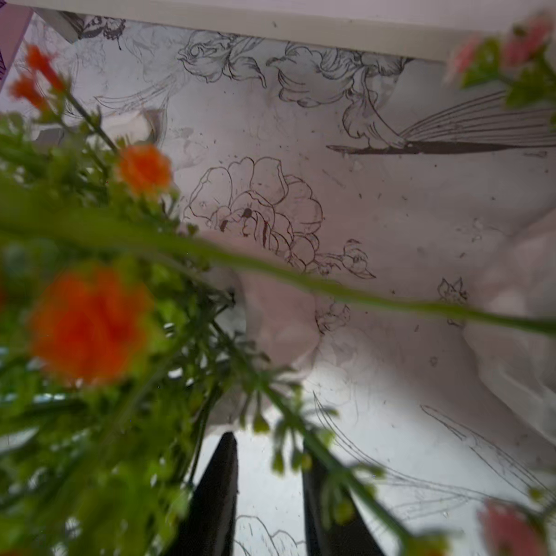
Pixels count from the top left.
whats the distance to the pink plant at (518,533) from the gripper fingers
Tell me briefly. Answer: Roughly 5.2 in.
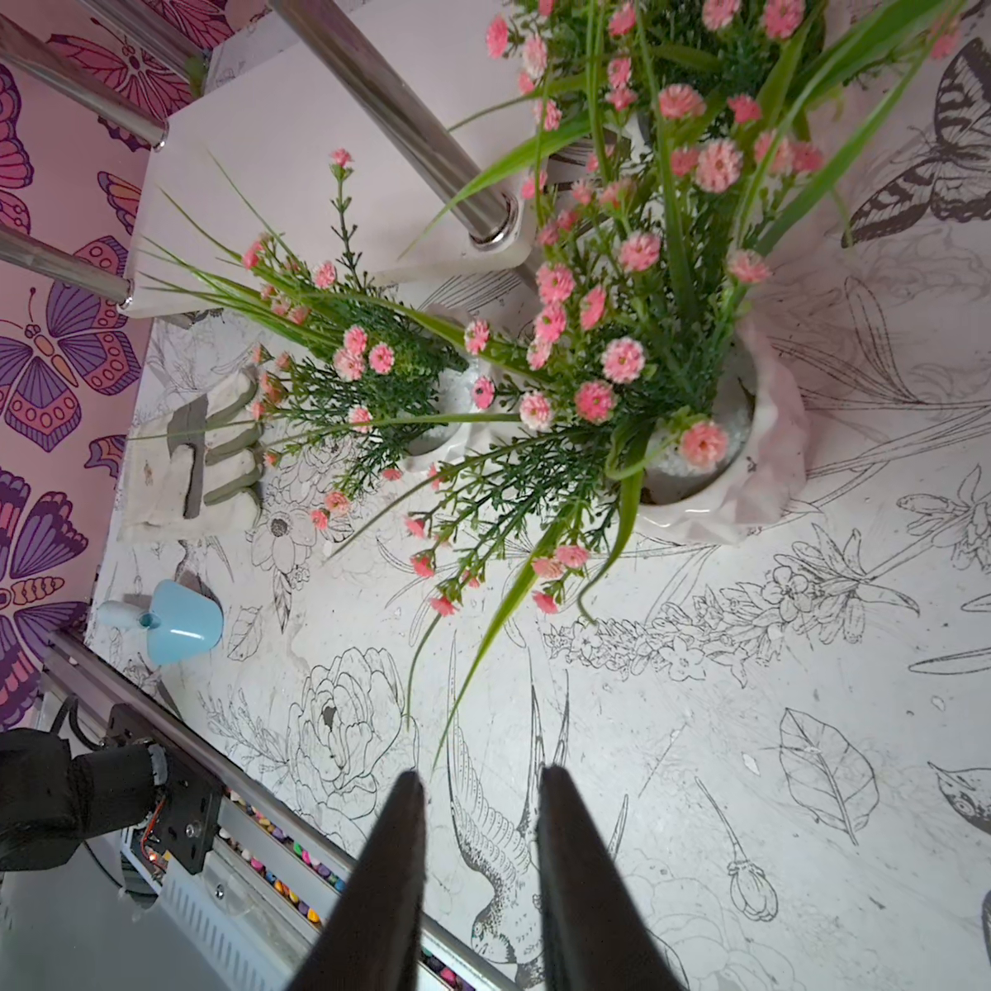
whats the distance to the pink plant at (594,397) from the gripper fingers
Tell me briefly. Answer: Roughly 3.9 in.
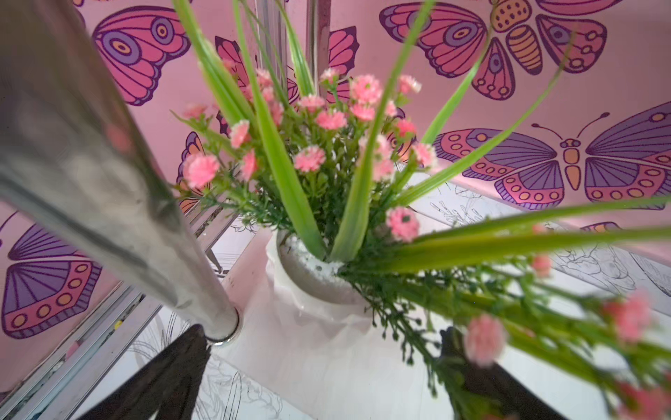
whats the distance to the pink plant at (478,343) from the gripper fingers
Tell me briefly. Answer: Roughly 2.2 in.
